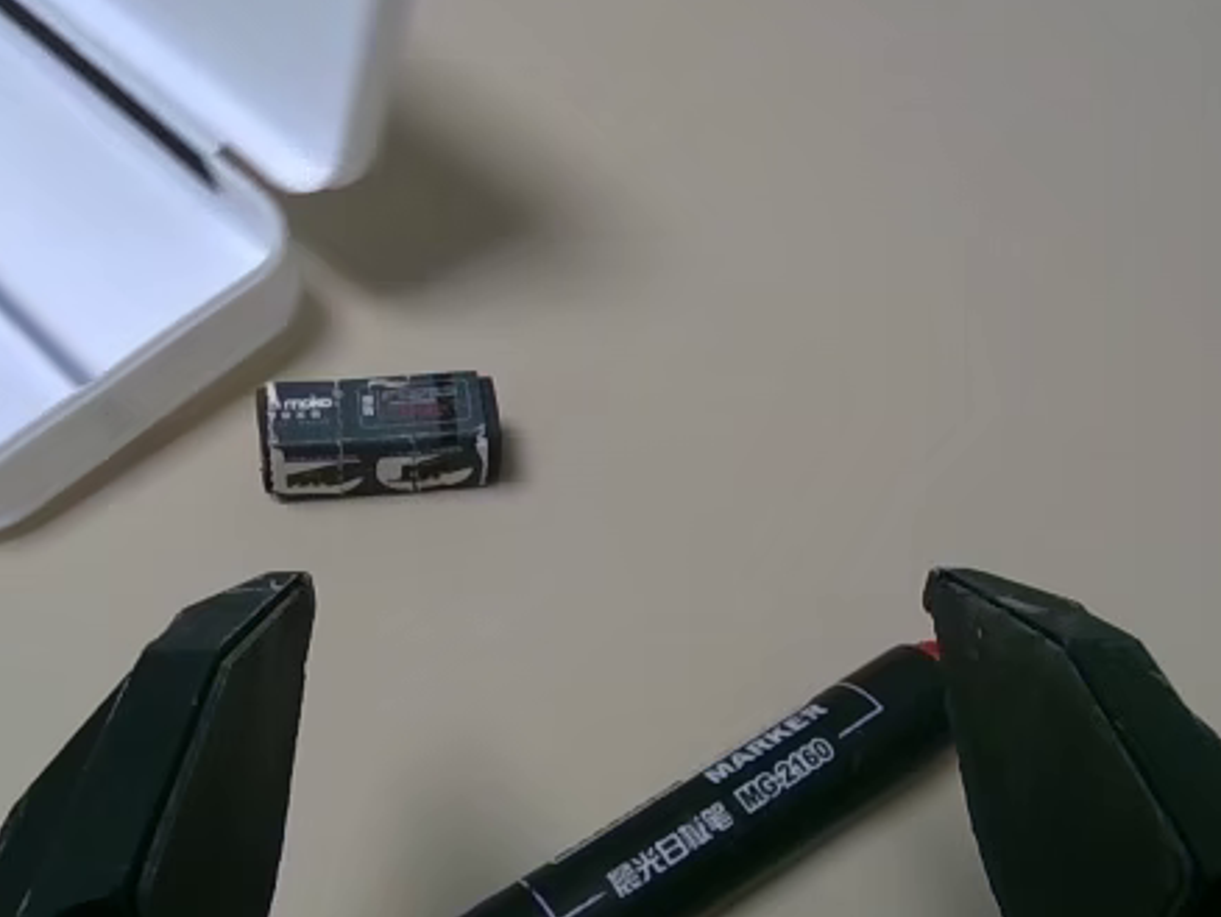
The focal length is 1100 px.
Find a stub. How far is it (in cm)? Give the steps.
Position in the image: (361, 436)
Edges: (264, 443), (500, 429)
Size in the image = √((500 - 264)² + (443 - 429)²) = 236 px
True size ≈ 4.1 cm
Depth = focal length · true size / size in the image = 1100 · 4.1 / 236 = 19.1 cm
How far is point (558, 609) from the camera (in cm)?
19.0
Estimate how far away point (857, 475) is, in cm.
21.1
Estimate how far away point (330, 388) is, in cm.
19.4
